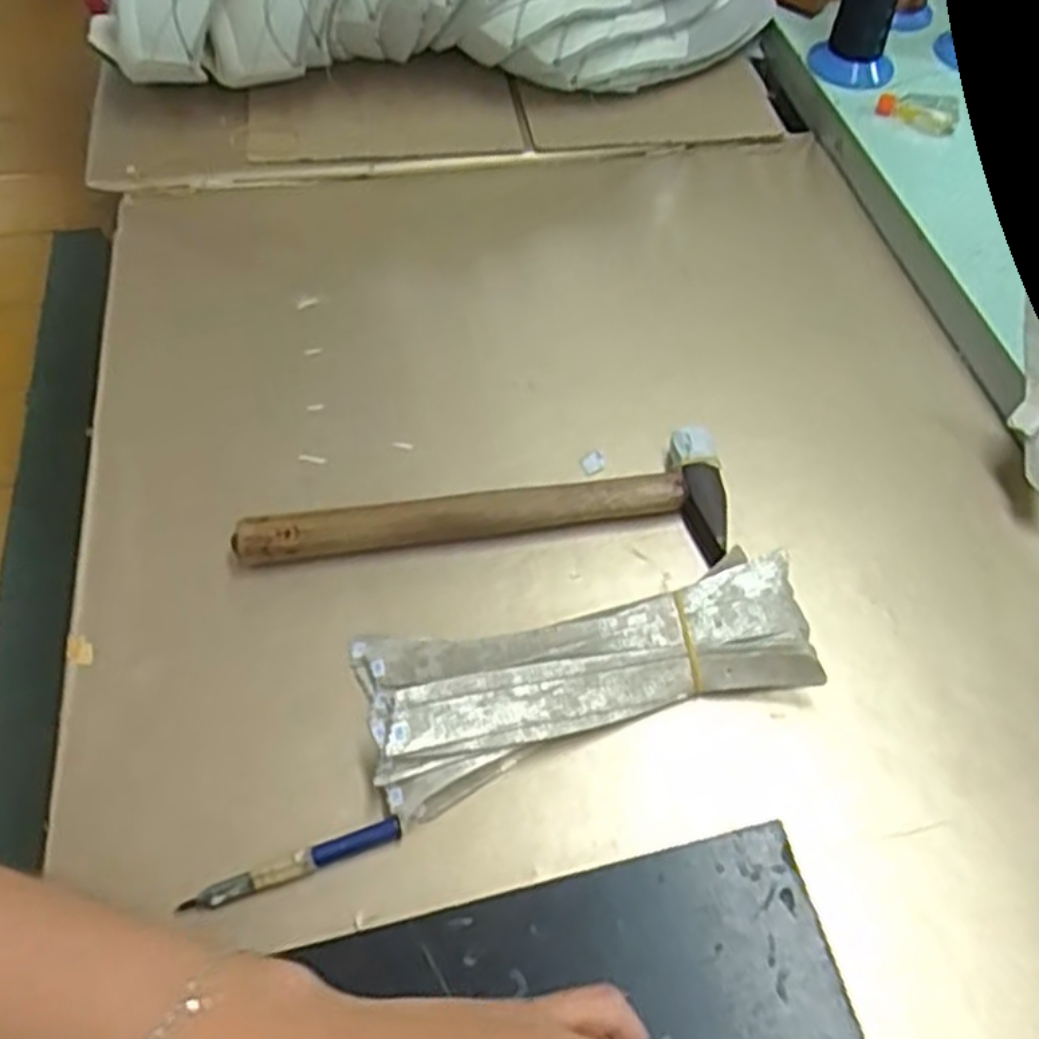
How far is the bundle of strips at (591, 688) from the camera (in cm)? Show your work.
Edge pixels: (373, 742), (796, 597)
True size across the line of sight: about 21.0 cm
Size in pixels = sqrt((796 - 373)^2 + (742 - 597)^2) = 447 px
Focal length: about 930 px
Distance from the camera = focal length * true size / size in pixels = 930 * 21.0 / 447 = 43.7 cm
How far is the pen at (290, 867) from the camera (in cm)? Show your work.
Edge pixels: (179, 913), (401, 826)
True size across the line of sight: about 9.8 cm
Size in pixels = sqrt((401 - 179)^2 + (913 - 826)^2) = 238 px
Distance from the camera = focal length * true size / size in pixels = 930 * 9.8 / 238 = 38.3 cm
